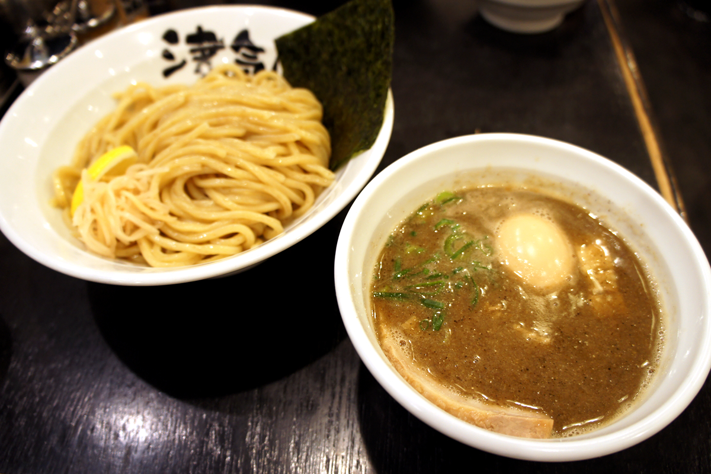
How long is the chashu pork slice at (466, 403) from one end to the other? 8.0 cm
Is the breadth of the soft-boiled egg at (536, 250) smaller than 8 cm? yes
